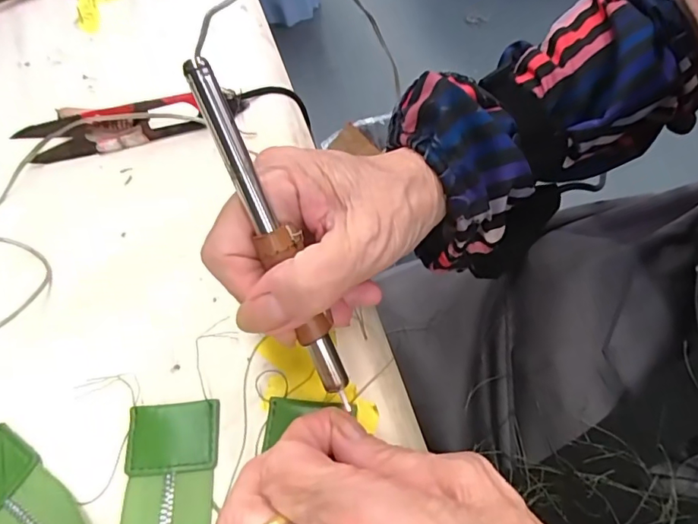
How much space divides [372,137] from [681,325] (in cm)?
62.0

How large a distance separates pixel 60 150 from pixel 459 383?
10.44 inches

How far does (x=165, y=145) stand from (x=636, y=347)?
0.292 m

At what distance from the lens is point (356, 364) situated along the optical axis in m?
0.219

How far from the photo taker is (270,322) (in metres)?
0.177

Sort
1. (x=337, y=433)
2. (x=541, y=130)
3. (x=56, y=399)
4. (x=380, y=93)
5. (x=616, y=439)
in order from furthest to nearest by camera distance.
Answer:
1. (x=380, y=93)
2. (x=616, y=439)
3. (x=541, y=130)
4. (x=56, y=399)
5. (x=337, y=433)

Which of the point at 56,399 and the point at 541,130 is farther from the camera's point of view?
the point at 541,130

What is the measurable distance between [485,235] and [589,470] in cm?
15.1

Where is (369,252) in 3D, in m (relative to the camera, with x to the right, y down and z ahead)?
(0.007, -0.003, 0.181)

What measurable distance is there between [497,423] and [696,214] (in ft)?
0.664

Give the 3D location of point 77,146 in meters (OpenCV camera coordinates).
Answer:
(-0.146, -0.063, 0.285)

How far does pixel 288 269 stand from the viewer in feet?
0.572

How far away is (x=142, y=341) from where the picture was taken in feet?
0.777

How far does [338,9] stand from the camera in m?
1.232

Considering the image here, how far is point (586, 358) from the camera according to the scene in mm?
297

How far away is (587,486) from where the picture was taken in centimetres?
27.8

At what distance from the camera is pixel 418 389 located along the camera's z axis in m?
0.325

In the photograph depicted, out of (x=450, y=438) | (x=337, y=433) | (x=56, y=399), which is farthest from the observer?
(x=450, y=438)

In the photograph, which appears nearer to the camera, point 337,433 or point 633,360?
point 337,433

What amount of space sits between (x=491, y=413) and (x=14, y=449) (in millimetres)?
246

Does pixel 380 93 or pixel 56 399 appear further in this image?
pixel 380 93

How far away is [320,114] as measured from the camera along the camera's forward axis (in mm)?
1389

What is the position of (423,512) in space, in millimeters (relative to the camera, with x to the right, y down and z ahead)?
(20, 67, 140)
